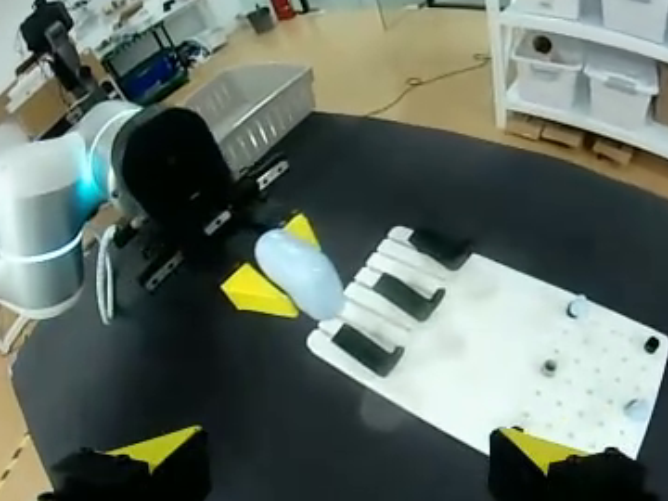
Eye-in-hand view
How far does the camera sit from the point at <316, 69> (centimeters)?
Roughly 265.6 cm.
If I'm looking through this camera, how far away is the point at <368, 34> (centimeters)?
Roughly 288.6 cm.
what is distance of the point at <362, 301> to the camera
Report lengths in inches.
Roughly 14.3 in.
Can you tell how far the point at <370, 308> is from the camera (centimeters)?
Roughly 35.6 cm.
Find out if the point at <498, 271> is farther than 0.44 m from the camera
No.
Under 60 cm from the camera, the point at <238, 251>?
Yes.
